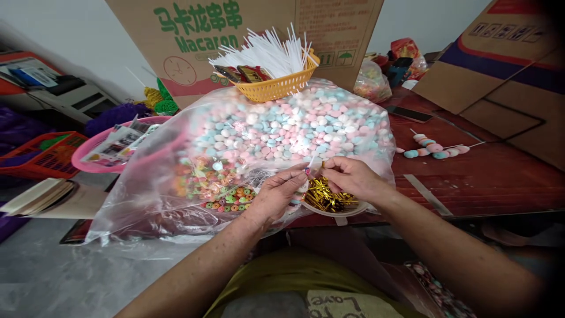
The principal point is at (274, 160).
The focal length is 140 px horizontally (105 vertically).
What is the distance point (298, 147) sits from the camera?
0.397 meters

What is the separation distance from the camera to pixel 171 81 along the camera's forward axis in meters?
0.498

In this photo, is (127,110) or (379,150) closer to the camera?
(379,150)

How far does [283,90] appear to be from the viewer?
35.1 centimetres

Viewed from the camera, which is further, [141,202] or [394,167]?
[394,167]

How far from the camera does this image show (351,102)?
1.292 feet

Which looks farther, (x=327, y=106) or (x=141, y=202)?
(x=327, y=106)

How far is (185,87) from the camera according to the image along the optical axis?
20.22 inches

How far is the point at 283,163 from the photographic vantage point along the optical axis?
15.69 inches

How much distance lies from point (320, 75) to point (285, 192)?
0.548m

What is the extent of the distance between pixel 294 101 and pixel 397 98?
655 mm

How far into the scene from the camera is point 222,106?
396 mm

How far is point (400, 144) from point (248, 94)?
0.517 meters

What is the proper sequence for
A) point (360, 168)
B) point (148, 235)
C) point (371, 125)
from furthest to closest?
1. point (371, 125)
2. point (148, 235)
3. point (360, 168)

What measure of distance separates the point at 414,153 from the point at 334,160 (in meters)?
0.341

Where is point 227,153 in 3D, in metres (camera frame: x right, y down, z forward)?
(-0.120, -0.025, 0.354)

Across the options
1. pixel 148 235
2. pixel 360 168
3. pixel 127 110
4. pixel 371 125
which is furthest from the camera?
pixel 127 110

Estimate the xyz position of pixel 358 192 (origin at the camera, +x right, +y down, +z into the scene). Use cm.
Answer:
(11.7, 5.9, 19.3)

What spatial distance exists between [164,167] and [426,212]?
1.616 feet

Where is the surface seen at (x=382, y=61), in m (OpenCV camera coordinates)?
(0.594, -0.719, 0.762)

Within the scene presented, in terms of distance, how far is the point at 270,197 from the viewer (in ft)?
0.648

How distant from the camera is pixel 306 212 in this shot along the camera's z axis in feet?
1.011

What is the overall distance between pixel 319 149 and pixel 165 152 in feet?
1.324
